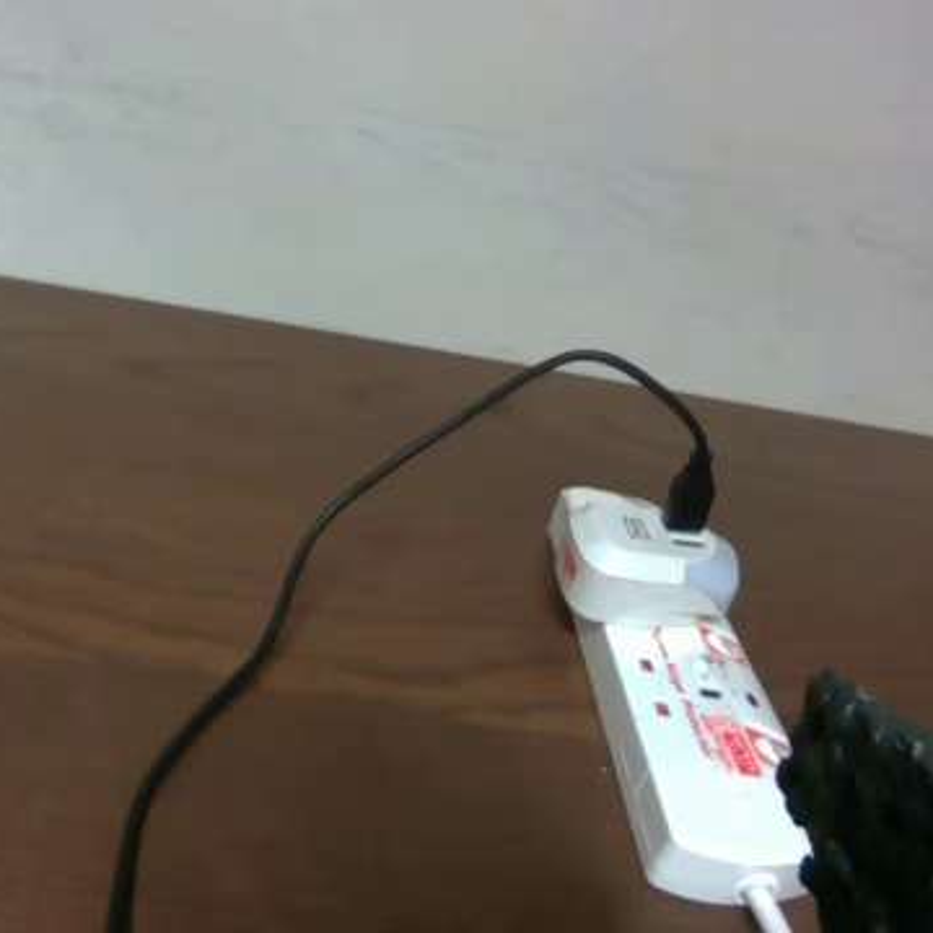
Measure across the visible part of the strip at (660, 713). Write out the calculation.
Physical span ≈ 6.4 cm
Endpoints: (603, 730), (760, 685)
Apparent span = √((760 − 603)² + (730 − 685)²) = 163 px
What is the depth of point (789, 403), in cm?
63.5
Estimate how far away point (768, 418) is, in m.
0.609
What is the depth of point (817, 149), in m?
0.540
